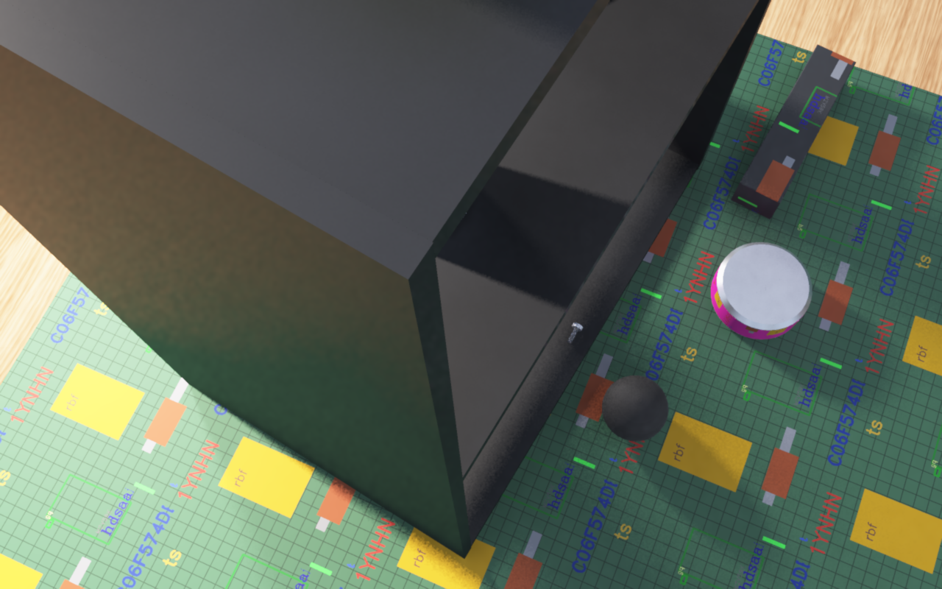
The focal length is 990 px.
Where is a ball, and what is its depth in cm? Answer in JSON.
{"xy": [635, 408], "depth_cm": 82.4}
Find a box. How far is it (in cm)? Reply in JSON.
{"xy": [793, 132], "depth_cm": 93.6}
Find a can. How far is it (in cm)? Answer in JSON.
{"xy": [761, 291], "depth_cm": 88.2}
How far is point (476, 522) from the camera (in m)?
0.837
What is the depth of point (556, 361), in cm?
88.6
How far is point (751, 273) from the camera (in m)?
0.888
